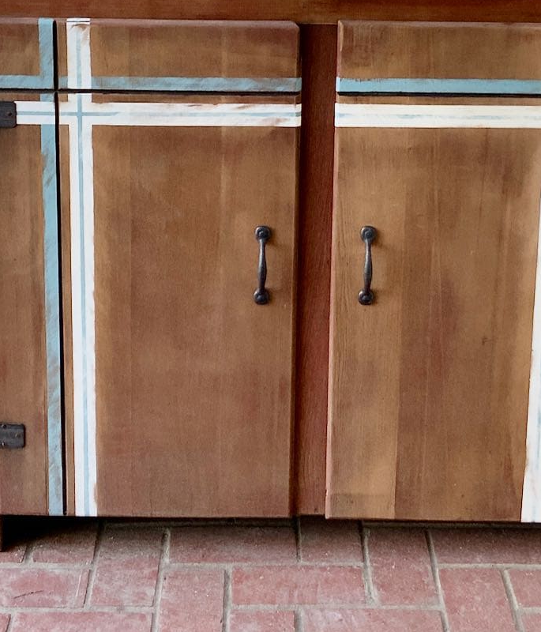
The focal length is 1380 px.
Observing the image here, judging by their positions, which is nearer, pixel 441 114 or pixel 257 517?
pixel 441 114

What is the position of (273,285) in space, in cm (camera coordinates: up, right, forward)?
(6, 1, 278)

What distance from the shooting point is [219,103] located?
2637 mm

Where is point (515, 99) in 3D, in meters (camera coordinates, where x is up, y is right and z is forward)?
(0.42, 0.47, 2.62)

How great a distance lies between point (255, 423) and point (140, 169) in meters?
0.59

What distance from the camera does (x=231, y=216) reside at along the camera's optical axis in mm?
2721

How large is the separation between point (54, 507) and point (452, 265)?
99 cm

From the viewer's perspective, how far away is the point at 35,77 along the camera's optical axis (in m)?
2.63

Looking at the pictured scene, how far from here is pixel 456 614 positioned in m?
2.84

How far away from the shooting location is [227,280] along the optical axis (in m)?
2.77

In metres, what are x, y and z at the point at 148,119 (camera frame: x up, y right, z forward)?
(0.38, -0.24, 2.65)

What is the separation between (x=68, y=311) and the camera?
280 centimetres

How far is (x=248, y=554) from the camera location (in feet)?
9.96

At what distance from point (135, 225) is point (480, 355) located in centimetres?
75

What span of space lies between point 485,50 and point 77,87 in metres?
0.78

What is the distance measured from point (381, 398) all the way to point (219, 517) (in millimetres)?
465

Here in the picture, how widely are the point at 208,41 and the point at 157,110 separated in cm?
17

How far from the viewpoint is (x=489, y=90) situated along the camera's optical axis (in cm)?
262

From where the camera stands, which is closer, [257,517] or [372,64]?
[372,64]

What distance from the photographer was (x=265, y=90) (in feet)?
8.62
